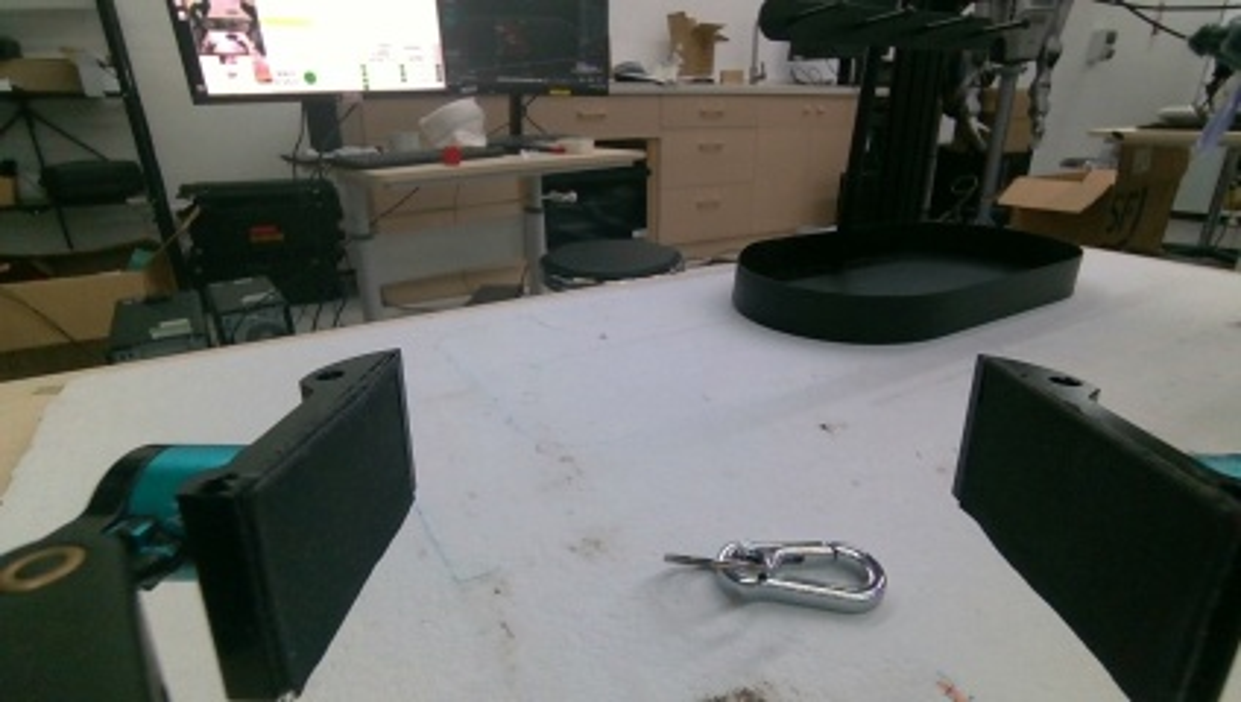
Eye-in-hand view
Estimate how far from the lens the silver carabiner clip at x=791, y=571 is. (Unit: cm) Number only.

19.5

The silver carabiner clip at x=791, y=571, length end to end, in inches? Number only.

2.6

